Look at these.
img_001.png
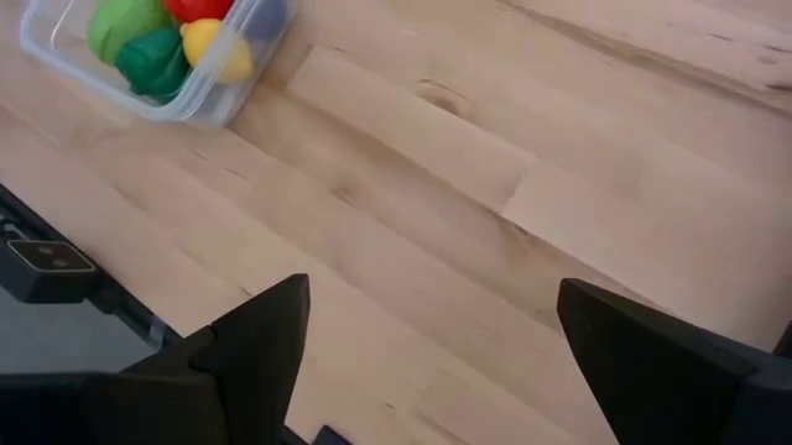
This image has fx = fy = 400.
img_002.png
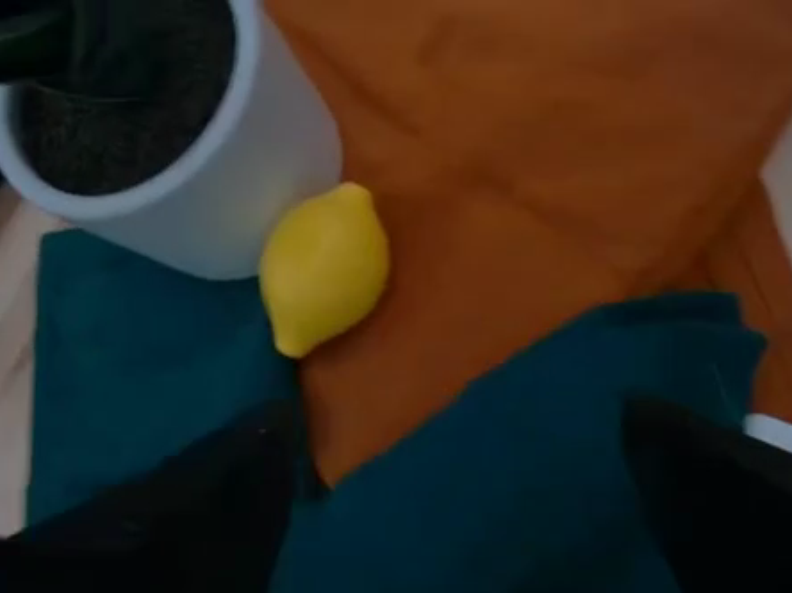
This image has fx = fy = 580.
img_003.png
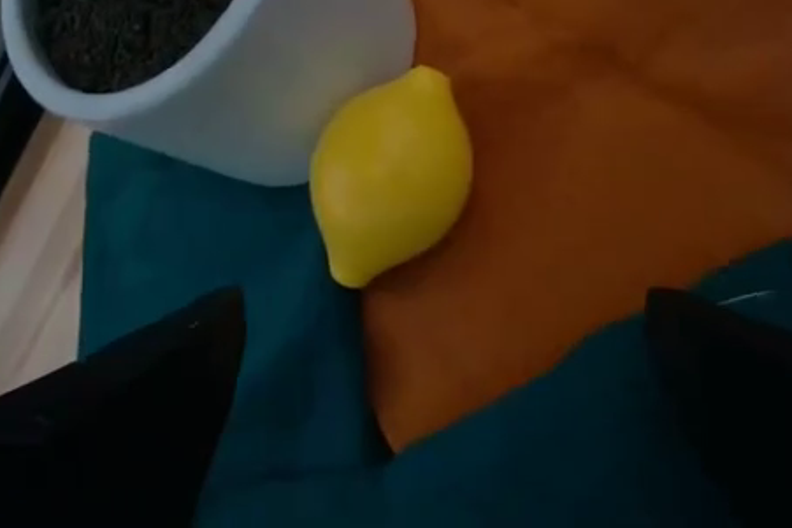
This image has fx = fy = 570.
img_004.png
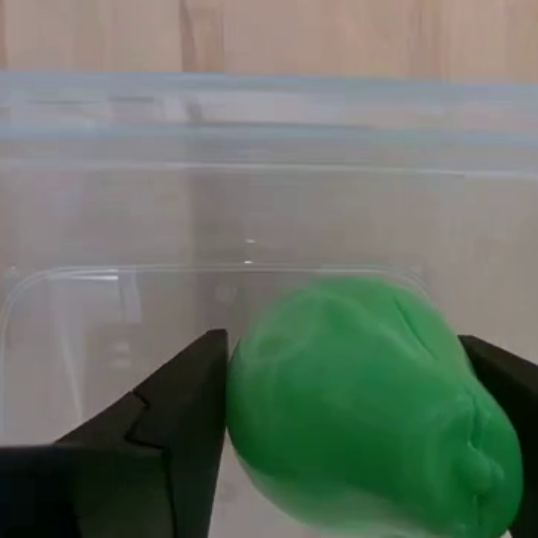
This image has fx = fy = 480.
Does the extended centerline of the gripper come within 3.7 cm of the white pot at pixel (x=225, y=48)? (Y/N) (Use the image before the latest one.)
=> N.
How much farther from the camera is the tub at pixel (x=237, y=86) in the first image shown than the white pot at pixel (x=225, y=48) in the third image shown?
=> 17.1 cm.
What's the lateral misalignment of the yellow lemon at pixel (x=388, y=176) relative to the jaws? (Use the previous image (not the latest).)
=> Left by 1.2 cm.
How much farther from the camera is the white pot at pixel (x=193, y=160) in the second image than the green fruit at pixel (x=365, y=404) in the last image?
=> 8.5 cm.
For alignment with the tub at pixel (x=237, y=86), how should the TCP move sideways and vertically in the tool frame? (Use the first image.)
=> Left by 12.7 cm, then up by 4.8 cm.
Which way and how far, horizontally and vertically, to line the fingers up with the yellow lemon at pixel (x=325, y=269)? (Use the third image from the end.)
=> Left by 3.9 cm, then up by 0.7 cm.
